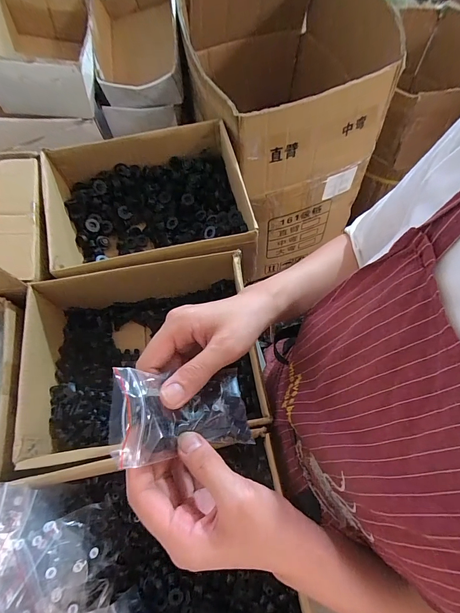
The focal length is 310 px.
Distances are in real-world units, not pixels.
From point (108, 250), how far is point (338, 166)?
1.633 ft

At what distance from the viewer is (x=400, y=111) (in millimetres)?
769

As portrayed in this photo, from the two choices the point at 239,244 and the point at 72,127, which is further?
the point at 72,127

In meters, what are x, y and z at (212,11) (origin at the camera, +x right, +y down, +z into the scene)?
(-0.034, -0.640, 0.781)

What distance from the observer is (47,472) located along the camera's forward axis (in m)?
0.341

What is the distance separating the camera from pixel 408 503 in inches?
6.58

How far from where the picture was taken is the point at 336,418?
0.777ft

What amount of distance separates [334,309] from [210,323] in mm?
111

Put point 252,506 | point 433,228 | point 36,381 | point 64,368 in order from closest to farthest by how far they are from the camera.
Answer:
point 252,506, point 433,228, point 36,381, point 64,368

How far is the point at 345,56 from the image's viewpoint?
95.9cm

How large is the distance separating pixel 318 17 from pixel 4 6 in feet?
2.277

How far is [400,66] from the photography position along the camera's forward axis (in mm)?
571

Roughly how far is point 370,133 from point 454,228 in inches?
22.13

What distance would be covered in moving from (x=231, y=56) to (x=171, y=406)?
39.96 inches

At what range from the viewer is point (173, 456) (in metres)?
0.218

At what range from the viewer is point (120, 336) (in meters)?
0.534

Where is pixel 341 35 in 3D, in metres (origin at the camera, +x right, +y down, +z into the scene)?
(0.299, -0.701, 0.906)

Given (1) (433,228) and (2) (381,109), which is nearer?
(1) (433,228)

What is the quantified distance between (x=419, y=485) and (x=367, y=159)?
0.705 meters

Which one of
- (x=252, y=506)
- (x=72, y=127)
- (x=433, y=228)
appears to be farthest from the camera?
(x=72, y=127)

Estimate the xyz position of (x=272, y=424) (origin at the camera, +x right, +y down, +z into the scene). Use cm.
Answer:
(5.2, 14.6, 35.4)

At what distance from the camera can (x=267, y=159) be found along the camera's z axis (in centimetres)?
60.2
